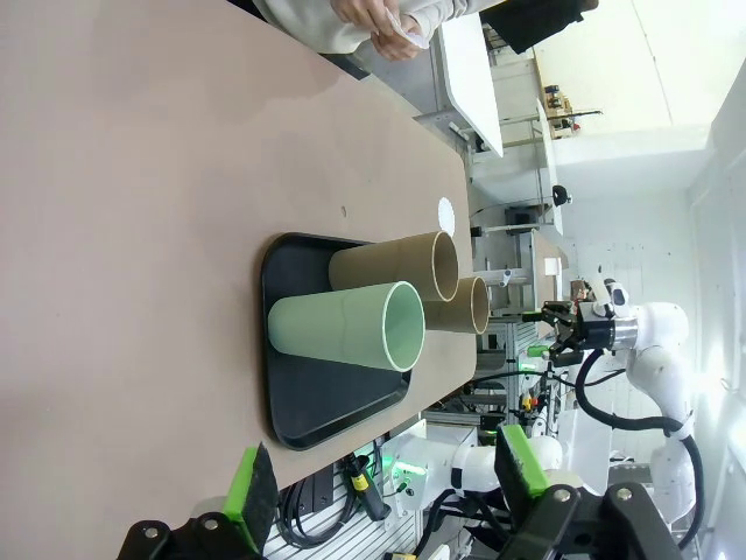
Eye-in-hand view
Q1. If the small white round disc @ 447,218 and the mint cup @ 371,326 were towed in a line straight toward the camera, would the small white round disc @ 447,218 be in front?
A1. no

Q2. A time-of-flight sensor at the camera times light round trips. Which gives the shorter round trip: the mint cup @ 371,326 or the small white round disc @ 447,218?
A2. the mint cup

